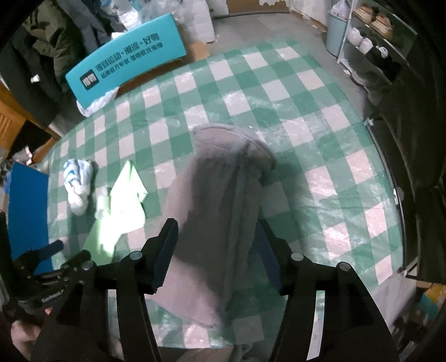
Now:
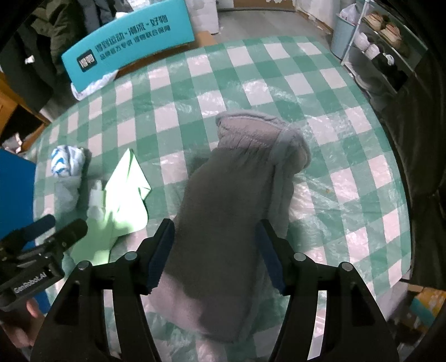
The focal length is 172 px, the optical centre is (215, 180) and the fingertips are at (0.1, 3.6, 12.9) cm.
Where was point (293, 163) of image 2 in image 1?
[256, 164]
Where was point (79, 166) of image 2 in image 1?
[88, 176]
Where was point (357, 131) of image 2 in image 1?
[334, 129]
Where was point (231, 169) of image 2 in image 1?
[201, 173]
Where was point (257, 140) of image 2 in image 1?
[222, 148]
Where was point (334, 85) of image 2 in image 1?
[311, 86]
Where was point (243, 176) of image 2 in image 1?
[213, 179]
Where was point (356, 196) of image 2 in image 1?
[332, 192]
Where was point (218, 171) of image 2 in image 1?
[191, 176]
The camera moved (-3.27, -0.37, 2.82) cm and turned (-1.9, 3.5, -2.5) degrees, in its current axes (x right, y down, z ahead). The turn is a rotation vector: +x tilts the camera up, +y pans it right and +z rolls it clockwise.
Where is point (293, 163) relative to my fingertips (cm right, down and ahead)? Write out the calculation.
Match in image 1: (256, 164)
Lens distortion: too large to triangulate
Depth ≈ 12.8 cm
Right of the camera ≈ 6.2 cm
Down from the camera ≈ -1.4 cm
Offset = (right, down, depth) - fingertips = (6.2, -1.4, 12.8) - (0.1, 3.6, 12.9) = (6.1, -5.0, -0.1) cm
Between the fingers? no
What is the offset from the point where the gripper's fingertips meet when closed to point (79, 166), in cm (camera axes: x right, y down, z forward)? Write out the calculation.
Match in image 1: (88, 176)
Lens distortion: too large to triangulate
Depth ≈ 17.9 cm
Right of the camera ≈ -18.5 cm
Down from the camera ≈ -1.8 cm
Offset = (right, down, depth) - fingertips = (-18.5, -1.8, 17.9) - (0.1, 3.6, 12.9) = (-18.6, -5.4, 5.0) cm
Between the fingers? no
